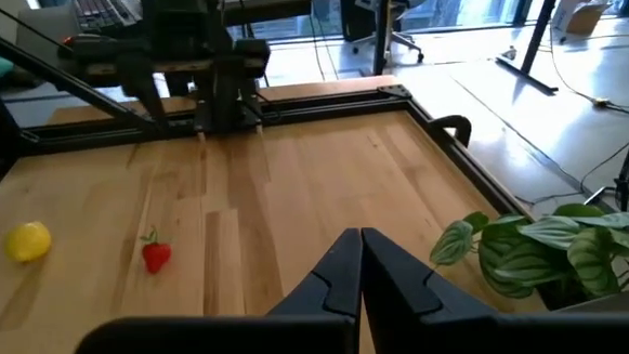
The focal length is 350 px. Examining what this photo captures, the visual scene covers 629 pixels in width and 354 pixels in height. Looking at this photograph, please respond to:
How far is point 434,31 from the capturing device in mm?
3908

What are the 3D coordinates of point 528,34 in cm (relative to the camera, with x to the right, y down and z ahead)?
(246.8, -164.5, 388.2)

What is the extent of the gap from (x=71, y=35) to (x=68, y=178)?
53.2cm

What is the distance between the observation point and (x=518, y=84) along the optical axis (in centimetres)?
295.8

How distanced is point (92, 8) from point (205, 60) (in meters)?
0.94

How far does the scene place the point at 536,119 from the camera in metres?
2.48

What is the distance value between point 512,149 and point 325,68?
1.75m

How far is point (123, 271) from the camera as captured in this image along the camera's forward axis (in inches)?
16.89

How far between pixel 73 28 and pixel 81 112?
37.2cm

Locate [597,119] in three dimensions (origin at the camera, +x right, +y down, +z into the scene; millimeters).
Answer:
(2089, -424, 2462)

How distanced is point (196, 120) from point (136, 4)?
0.64 meters

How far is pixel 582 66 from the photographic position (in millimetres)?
3249

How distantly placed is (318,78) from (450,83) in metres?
1.15

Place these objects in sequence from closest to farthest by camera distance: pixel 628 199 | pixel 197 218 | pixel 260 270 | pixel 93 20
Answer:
1. pixel 260 270
2. pixel 197 218
3. pixel 93 20
4. pixel 628 199

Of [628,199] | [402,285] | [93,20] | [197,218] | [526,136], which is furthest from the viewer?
[526,136]

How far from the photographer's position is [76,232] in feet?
1.58

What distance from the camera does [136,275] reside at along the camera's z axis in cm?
42.3

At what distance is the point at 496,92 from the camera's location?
2.83 m

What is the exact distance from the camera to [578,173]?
1.97 metres

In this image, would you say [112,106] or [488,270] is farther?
[112,106]

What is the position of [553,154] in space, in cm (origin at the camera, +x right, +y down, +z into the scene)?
(152.2, -14.4, 213.6)

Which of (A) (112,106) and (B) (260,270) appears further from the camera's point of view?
(A) (112,106)

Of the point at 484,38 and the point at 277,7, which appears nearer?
the point at 277,7
